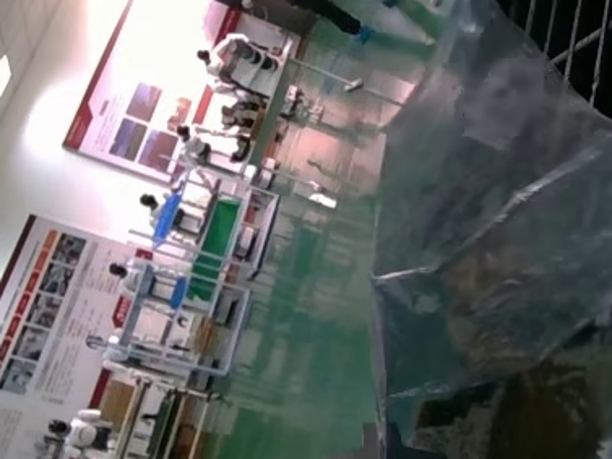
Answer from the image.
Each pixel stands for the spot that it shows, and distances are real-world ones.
Q: Measure pixel (x=317, y=318) to pixel (x=156, y=94), straight line. Roughly is fine. Write numbers in words.
A: four hundred twelve centimetres
Q: How far does the camera sit from pixel (x=52, y=197)? Roughly is fine. Write numbers in words.
A: six hundred ninety-four centimetres
Q: Judging from the image, how far is pixel (x=56, y=292) from pixel (x=52, y=197)? Roughly is fine. Write numbers in words.
A: one hundred one centimetres
Q: Need depth of pixel (x=56, y=292) from the camera. Roughly is fine. Write numbers in words.
A: six hundred seventy-nine centimetres
Q: Please tell me the depth of pixel (x=65, y=414) as seen from the camera. Roughly is fine. Write numbers in words.
A: six hundred sixty-one centimetres
Q: Need depth of pixel (x=31, y=185) from the camera. Roughly is fine. Write numbers in words.
A: six hundred ninety-two centimetres
Q: I want to know how far pixel (x=189, y=216) is from the camera. Roughly is fine. Write numbers in words.
A: six hundred seventy-five centimetres
